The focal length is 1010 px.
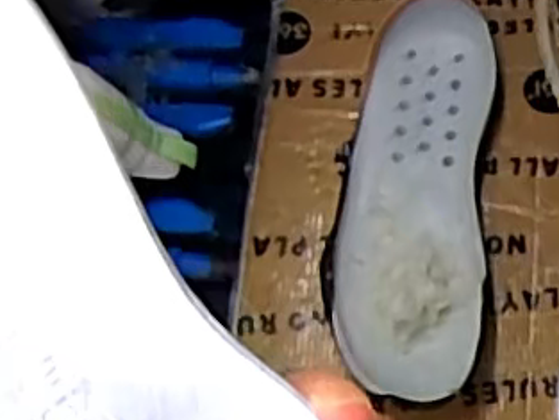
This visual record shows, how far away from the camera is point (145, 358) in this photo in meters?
0.206

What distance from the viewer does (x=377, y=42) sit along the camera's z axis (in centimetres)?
66.6

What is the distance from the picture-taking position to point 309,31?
69.7 cm

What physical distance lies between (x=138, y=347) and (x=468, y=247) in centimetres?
41.2

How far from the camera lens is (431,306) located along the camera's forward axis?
0.578m

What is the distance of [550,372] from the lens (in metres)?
0.586

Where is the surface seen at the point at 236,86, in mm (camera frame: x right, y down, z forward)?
(-27, -85, 732)

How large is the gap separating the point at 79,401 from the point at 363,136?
46.0 cm

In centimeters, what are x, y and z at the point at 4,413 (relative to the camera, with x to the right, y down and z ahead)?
(-4.8, 3.7, 19.0)

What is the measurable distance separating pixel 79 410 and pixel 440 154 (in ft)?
1.503

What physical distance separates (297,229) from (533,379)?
175mm

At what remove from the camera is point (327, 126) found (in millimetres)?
667

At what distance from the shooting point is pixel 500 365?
0.594 meters

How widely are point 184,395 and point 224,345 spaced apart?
0.013 metres

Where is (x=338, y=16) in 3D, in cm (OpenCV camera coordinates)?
(4.2, -13.0, 69.9)

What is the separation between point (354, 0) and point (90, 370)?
0.538 meters

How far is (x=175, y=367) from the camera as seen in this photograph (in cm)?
20.9

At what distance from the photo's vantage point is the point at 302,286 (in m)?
0.631
